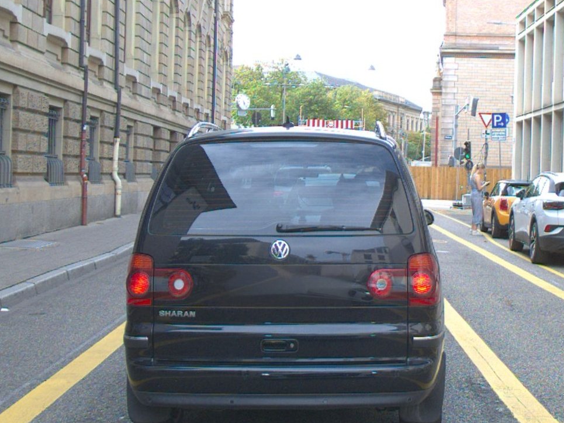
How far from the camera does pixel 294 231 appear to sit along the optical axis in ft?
25.1

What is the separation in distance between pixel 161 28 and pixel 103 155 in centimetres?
975

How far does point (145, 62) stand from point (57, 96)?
401 inches

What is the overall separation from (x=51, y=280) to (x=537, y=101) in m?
31.2

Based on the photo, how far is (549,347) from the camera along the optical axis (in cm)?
839

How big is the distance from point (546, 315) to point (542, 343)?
1888 mm

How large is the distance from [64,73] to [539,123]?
2535 cm

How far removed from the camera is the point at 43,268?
13.8m

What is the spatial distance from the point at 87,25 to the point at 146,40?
5668 mm

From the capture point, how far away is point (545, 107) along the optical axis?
1488 inches

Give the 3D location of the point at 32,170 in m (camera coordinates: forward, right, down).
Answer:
(18.63, -4.82, -0.76)

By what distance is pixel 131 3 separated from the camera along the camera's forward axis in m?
29.1

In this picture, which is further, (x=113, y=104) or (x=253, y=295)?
(x=113, y=104)

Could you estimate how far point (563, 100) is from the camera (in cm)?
3626

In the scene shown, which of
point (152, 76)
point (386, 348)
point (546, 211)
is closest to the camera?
point (386, 348)

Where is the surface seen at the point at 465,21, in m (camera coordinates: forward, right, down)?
(63.54, 12.56, -12.43)

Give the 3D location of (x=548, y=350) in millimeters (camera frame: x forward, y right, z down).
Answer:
(8341, 2376, 1186)

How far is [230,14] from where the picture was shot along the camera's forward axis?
49.7 meters

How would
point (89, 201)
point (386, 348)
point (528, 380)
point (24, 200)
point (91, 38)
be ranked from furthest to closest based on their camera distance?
point (91, 38)
point (89, 201)
point (24, 200)
point (528, 380)
point (386, 348)

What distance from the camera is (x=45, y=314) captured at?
10640 millimetres

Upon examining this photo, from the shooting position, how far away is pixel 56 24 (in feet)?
70.0

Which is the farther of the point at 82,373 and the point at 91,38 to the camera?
the point at 91,38

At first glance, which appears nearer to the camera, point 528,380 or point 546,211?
point 528,380
